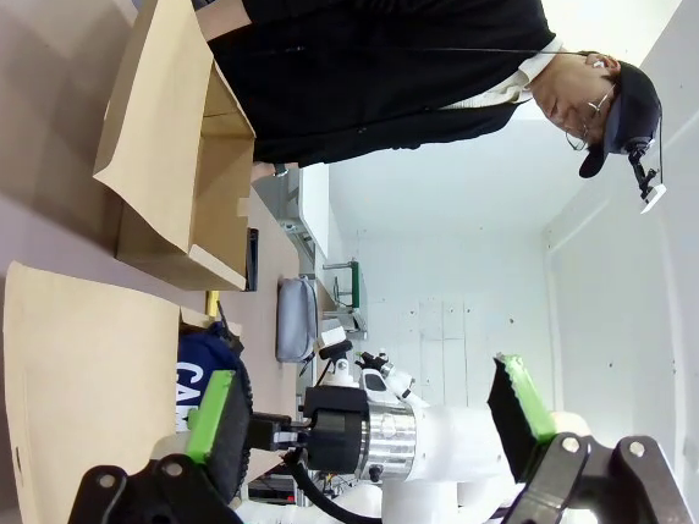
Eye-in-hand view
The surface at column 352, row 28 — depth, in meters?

0.606

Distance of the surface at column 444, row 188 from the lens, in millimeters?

3635

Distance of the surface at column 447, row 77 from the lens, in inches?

24.8

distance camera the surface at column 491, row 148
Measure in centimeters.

312.5

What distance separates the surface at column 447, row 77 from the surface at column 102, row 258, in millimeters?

541

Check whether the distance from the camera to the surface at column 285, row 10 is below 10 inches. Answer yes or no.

no

